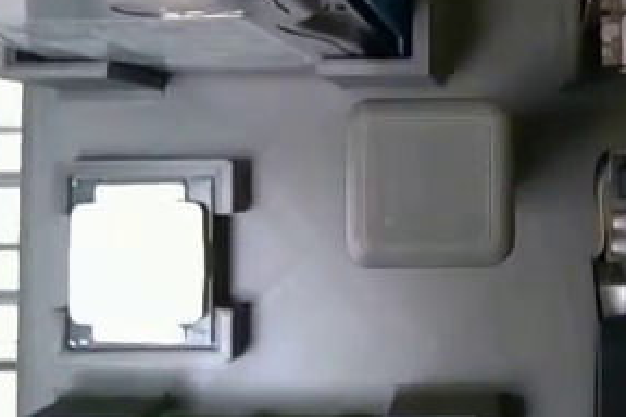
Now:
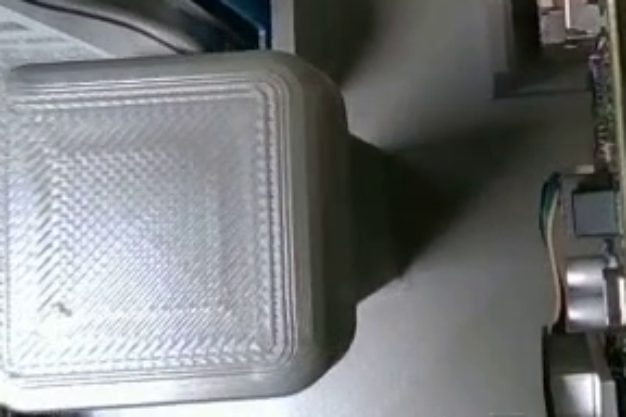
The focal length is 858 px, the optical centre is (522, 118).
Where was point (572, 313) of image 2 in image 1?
[613, 247]
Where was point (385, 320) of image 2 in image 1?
hidden
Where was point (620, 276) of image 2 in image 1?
out of view
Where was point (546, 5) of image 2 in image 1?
[607, 40]
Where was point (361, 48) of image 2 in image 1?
[463, 49]
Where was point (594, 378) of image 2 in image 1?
out of view
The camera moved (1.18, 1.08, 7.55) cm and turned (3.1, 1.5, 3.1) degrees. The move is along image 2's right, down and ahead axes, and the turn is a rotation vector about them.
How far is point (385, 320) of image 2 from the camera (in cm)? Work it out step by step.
In image 1: hidden, so can't triangulate
Estimated depth ≈ 20.5 cm
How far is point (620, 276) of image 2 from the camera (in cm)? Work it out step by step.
In image 1: out of view, so can't triangulate
Estimated depth ≈ 13.2 cm
